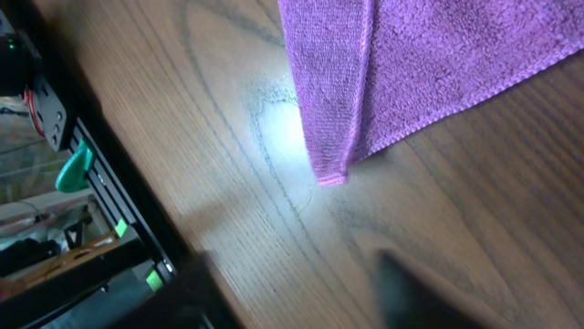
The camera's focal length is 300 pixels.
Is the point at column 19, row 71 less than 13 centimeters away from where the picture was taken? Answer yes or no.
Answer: No.
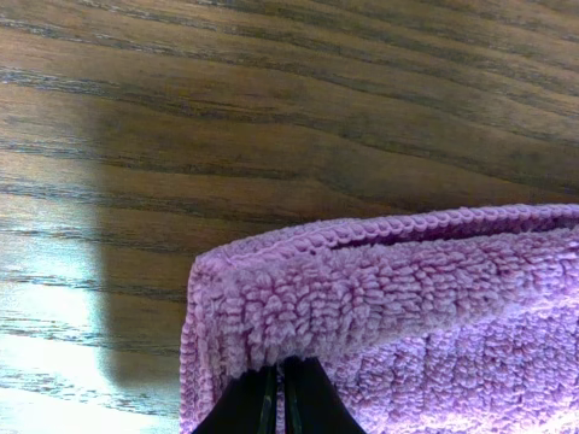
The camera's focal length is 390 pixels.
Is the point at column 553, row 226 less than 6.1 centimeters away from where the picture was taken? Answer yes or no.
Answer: No.
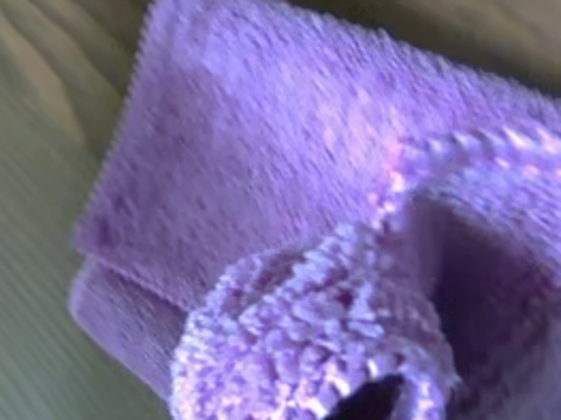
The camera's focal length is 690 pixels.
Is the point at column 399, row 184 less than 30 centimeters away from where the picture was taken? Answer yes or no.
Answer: Yes.
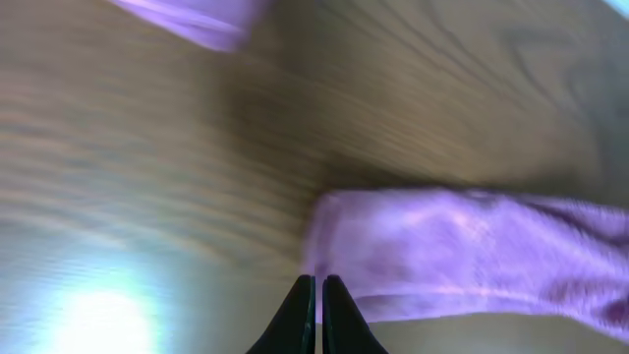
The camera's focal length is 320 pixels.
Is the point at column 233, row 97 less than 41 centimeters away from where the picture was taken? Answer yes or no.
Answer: Yes.
